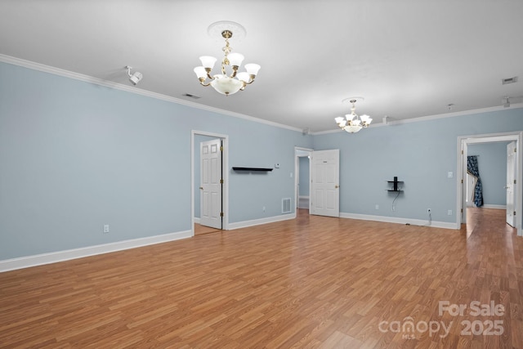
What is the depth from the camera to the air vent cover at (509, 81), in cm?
413.3
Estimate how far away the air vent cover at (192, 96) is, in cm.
513.9
